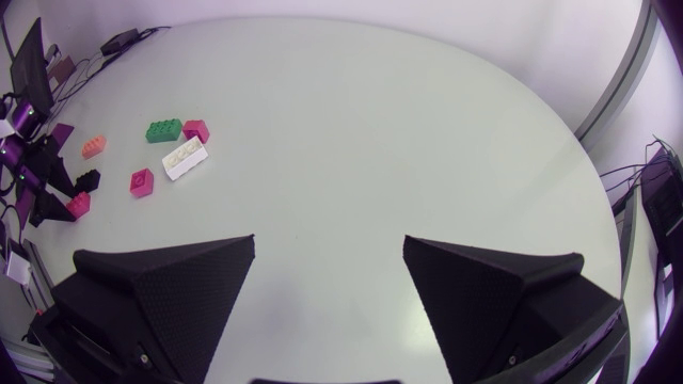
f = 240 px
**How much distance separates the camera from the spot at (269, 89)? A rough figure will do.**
Around 391 mm

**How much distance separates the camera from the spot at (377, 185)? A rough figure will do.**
Around 289 mm

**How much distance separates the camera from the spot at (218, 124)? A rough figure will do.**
Around 345 mm

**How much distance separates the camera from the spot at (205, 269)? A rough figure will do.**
Around 69 mm

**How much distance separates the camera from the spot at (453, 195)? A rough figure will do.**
Around 282 mm

